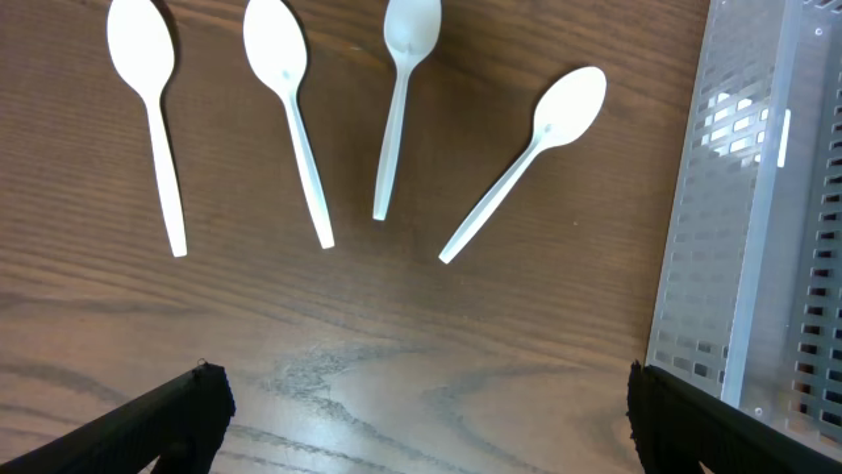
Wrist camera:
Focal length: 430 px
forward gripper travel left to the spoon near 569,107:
23.4 cm
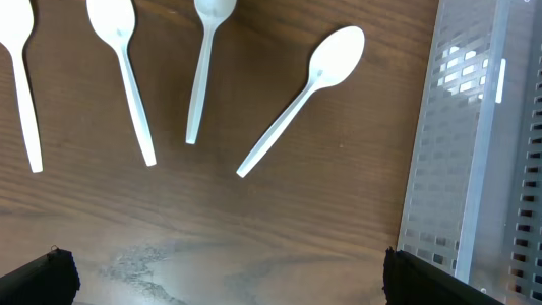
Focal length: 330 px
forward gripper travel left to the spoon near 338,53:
23.6 cm
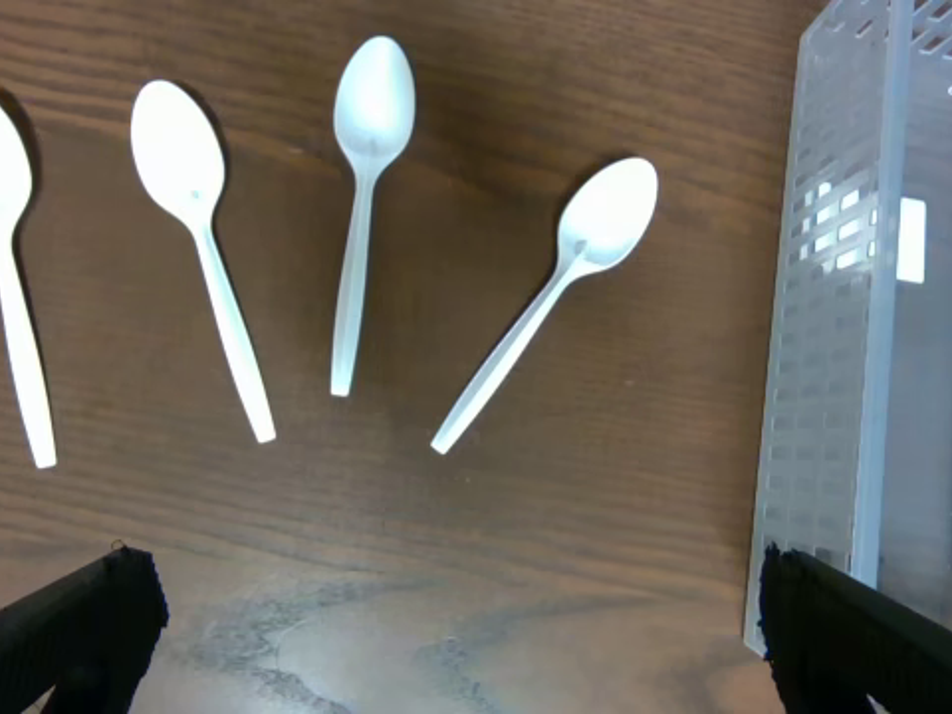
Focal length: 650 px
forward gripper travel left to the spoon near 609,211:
23.9 cm
